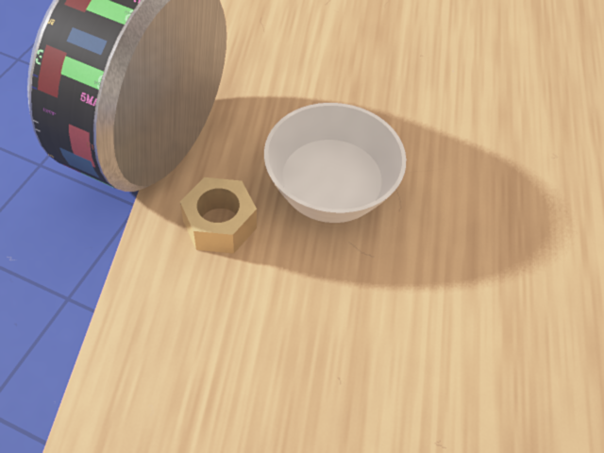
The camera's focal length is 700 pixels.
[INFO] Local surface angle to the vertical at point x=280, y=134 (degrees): 21
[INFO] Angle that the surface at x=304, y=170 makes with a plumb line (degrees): 90
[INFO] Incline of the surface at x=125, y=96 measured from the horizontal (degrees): 90
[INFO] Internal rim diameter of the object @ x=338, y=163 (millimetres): 54
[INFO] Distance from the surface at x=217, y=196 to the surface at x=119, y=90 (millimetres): 66
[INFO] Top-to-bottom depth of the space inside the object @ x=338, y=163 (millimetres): 15
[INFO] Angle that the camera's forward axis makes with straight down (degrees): 34
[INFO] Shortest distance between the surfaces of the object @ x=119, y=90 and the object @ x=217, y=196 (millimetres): 15
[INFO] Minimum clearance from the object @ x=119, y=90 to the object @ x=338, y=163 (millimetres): 30
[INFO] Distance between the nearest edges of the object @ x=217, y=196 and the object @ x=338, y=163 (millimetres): 11
